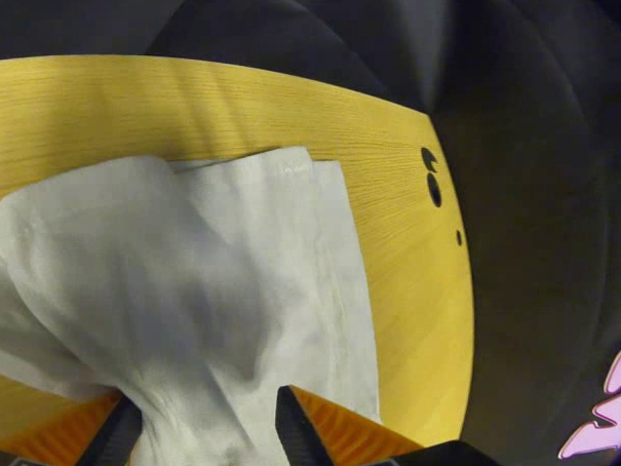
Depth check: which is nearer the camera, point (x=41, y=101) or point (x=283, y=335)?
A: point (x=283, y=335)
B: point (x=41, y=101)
B
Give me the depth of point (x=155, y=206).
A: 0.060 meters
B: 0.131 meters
B
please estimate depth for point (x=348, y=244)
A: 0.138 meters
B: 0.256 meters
B
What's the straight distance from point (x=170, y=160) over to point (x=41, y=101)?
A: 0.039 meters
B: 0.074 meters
B
